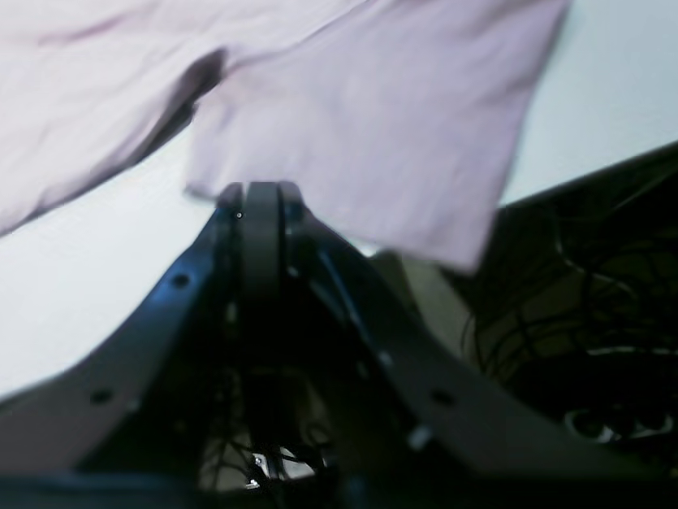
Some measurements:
(1) Is the T-shirt located at <364, 128> more than 200 millimeters from where the picture was taken?
A: No
B: Yes
Solution: B
(2) How far away does the spot at <291, 89> sit from the point where this was shot?
A: 693 millimeters
B: 1126 millimeters
C: 426 millimeters
D: 262 millimeters
Solution: D
(3) Which lies at the greater depth: the spot at <433, 155> or the spot at <116, 145>?
A: the spot at <433, 155>
B: the spot at <116, 145>
Solution: B
(4) Distance, the T-shirt located at <364, 128> to the spot at <287, 150>?
A: 201 millimeters
B: 44 millimeters
C: 72 millimeters
D: 121 millimeters
Solution: B
